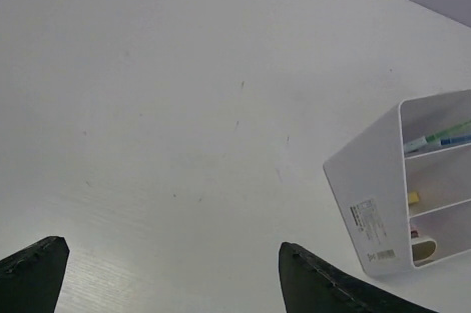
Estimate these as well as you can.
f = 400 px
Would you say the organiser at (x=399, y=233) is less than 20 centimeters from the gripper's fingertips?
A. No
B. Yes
A
